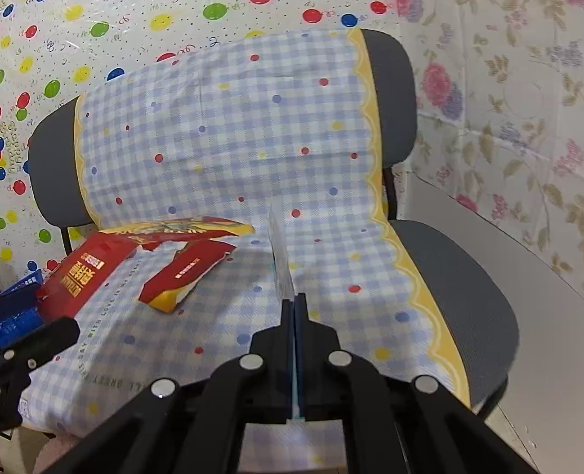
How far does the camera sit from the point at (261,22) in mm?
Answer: 463 millimetres
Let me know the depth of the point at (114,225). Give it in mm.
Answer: 489 millimetres
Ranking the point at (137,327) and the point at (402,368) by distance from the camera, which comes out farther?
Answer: The point at (137,327)
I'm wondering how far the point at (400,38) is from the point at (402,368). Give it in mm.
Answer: 740 millimetres
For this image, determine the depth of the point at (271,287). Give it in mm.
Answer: 350 millimetres
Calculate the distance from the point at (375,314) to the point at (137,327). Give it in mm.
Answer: 283 millimetres
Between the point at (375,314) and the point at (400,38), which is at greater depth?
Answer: The point at (400,38)
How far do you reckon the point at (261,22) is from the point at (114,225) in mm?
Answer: 532 millimetres
